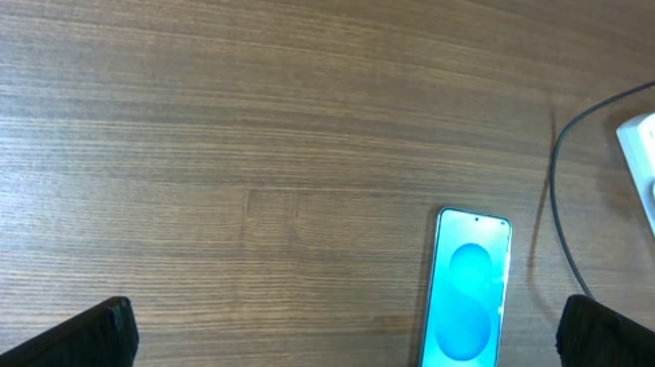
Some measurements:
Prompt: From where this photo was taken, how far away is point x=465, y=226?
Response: About 36.2 cm

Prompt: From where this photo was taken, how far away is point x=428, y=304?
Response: About 35.1 cm

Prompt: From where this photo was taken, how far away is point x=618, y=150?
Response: About 42.2 cm

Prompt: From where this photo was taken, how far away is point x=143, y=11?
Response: About 31.8 cm

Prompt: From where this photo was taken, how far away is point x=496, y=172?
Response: About 38.3 cm

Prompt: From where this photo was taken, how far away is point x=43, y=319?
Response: About 29.0 cm

